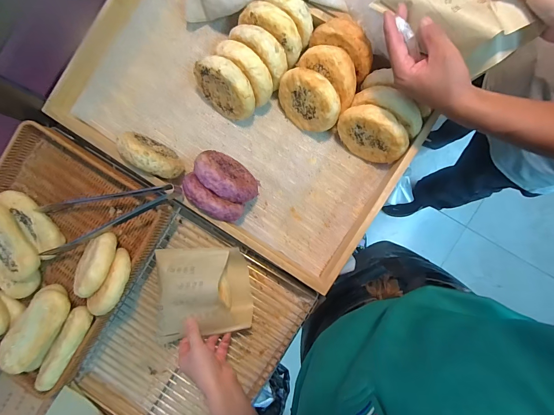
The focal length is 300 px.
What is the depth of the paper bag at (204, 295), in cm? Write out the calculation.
Edge pixels: (159, 296), (252, 297)
True span ≈ 16.1 cm
Span in the image = √((252 - 159)² + (297 - 296)²) = 93 px
Distance = focal length × true span / span in the image = 300 × 16.1 / 93 = 51.9 cm
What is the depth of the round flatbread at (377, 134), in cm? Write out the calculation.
Edge pixels: (337, 134), (408, 134)
True span ≈ 11.9 cm
Span in the image = 408 - 337 = 71 px
Distance = focal length × true span / span in the image = 300 × 11.9 / 71 = 50.3 cm
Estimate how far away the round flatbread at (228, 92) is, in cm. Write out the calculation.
Edge pixels: (200, 59), (251, 116)
True span ≈ 13.6 cm
Span in the image = √((251 - 200)² + (116 - 59)²) = 76 px
Distance = focal length × true span / span in the image = 300 × 13.6 / 76 = 53.7 cm
